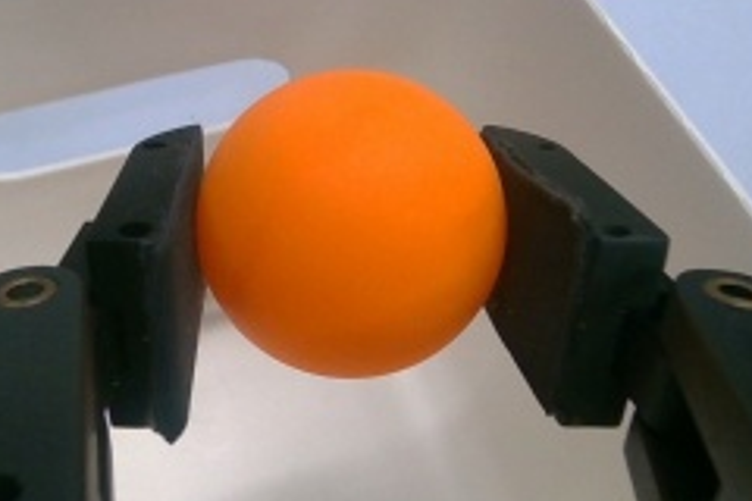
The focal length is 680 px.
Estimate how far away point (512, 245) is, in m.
0.099
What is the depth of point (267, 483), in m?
0.223
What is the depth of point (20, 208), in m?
0.180
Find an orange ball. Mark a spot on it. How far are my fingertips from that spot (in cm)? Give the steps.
Where the fingertips would meet: at (327, 212), depth ≈ 10.8 cm
Orange ball: at (349, 211), depth ≈ 9.0 cm
Ahead = object depth - fingertip depth = 9.0 - 10.8 = -1.8 cm
Right of the fingertips ≈ 0.2 cm
Down from the fingertips ≈ 0.1 cm
Total distance = √(ahead² + right² + down²) = √((-1.8)² + 0.2² + 0.1²) = 1.8 cm
